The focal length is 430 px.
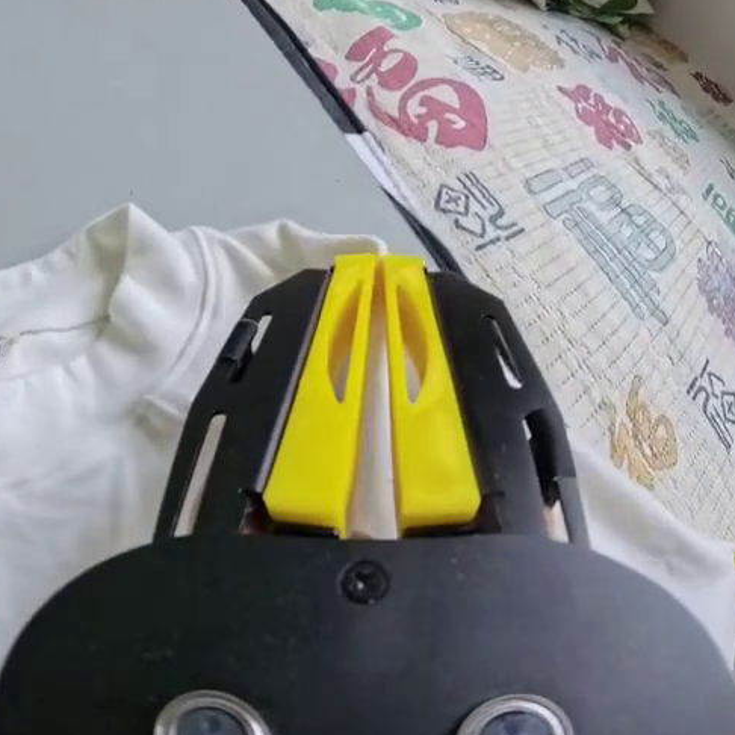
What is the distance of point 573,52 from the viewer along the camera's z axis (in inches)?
24.13

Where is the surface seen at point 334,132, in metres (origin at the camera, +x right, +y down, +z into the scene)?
(-0.029, -0.197, 0.322)

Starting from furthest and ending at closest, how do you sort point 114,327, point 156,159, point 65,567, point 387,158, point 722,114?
point 722,114 → point 387,158 → point 156,159 → point 114,327 → point 65,567

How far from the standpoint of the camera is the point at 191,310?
222 mm

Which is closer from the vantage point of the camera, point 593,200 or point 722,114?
point 593,200

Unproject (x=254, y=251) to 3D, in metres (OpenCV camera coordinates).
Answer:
(-0.070, -0.069, 0.248)

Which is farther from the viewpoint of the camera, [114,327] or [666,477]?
[666,477]

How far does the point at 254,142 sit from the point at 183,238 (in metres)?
0.12

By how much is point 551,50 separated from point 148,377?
2.680 feet

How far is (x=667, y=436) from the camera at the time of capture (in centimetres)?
30.1

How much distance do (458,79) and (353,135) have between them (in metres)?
0.23

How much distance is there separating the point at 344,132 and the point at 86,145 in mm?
219

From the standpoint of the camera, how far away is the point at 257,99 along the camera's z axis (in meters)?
0.32

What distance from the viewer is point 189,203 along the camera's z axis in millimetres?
256

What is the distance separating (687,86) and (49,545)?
55.16 inches

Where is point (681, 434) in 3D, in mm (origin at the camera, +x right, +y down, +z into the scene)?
(260, 73, 305)

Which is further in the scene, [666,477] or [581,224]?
[581,224]

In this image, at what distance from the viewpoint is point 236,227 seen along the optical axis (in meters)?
0.26

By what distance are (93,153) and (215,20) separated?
254 millimetres

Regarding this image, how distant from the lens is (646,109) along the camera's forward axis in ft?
1.91

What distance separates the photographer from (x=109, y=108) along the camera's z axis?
0.28m

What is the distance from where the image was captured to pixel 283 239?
0.833 ft

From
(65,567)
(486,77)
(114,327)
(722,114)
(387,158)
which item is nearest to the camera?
(65,567)
